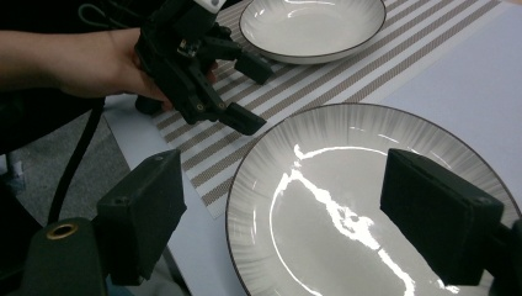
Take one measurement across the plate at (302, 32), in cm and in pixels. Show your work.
Physical size: about 16.1 cm
Edges: (241, 32), (376, 32)
Size in the image = 376 - 241 = 135 px
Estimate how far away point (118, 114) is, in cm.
32.4
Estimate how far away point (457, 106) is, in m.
0.260
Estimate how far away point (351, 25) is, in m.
0.355
